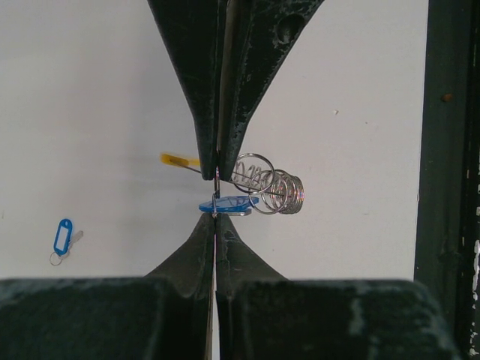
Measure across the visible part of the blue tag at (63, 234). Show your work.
Actual size ≈ 4.8 cm
Edges: (59, 255), (66, 219)
Size in the image = √((66 − 59)² + (255 − 219)²) = 37 px
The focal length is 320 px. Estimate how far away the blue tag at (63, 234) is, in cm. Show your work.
Distance = focal length × actual size / size in the image = 320 × 4.8 / 37 = 41.5 cm
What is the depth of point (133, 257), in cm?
38.0
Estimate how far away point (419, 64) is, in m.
0.27
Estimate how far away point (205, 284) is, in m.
0.07
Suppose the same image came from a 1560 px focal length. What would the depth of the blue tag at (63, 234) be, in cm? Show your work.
Distance = focal length × actual size / size in the image = 1560 × 4.8 / 37 = 202.4 cm
